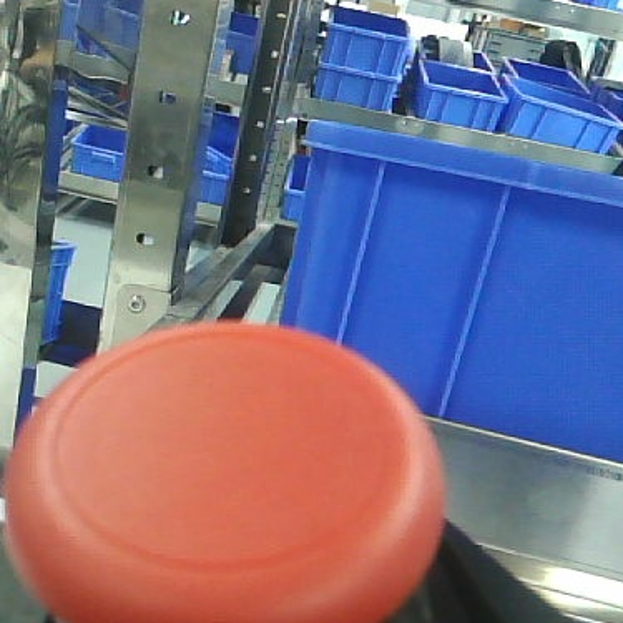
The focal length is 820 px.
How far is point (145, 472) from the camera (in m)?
0.081
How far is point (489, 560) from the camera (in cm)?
10.3
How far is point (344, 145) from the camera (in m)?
0.438
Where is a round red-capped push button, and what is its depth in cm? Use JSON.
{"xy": [225, 489], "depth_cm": 7.9}
